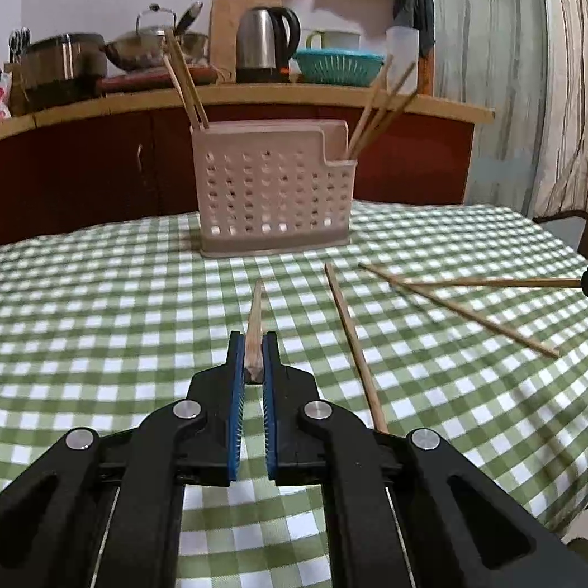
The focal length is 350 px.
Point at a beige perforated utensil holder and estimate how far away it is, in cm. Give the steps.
Pixel: (274, 183)
Edges: (196, 191), (354, 178)
Apparent size = sqrt((354 - 196)^2 + (191 - 178)^2) = 159 px
Real size: about 17.8 cm
Depth = focal length * real size / apparent size = 350 * 17.8 / 159 = 39.2 cm
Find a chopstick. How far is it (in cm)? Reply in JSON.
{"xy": [392, 279], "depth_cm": 34.1}
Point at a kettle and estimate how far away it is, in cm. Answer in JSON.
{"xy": [264, 47], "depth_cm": 77.8}
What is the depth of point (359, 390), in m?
0.22
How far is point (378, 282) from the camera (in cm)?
34.2
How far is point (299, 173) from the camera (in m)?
0.36
